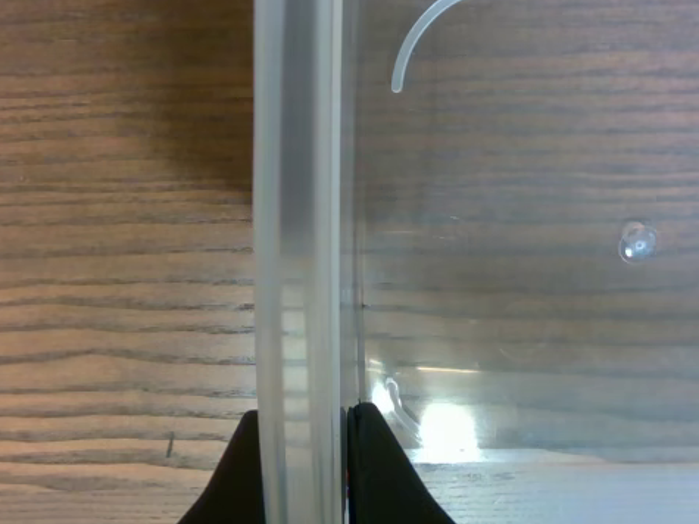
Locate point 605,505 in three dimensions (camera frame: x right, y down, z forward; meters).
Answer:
(0.096, 0.092, 0.182)

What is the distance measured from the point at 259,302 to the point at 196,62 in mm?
74

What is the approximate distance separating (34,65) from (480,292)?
0.147 m

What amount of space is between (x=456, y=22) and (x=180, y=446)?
0.163 metres

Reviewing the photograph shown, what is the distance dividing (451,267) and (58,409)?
0.143 metres

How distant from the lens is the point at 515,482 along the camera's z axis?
178mm

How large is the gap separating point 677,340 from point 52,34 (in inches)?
8.40

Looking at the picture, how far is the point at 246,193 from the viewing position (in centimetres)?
14.2

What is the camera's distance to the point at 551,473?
6.96 inches

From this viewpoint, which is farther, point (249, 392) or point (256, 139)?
point (249, 392)

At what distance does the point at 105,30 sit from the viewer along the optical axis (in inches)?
5.00

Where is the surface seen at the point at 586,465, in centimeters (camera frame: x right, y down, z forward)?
(8.6, 7.4, 17.6)

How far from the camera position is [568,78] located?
0.446ft

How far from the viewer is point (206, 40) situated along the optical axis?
0.423 ft

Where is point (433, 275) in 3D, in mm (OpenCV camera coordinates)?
(26, 4, 152)

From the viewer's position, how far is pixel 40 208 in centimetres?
14.0

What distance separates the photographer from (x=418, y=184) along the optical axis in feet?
0.470

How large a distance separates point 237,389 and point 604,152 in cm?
13.7

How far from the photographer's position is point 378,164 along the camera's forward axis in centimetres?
14.1

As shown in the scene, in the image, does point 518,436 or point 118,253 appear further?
point 518,436
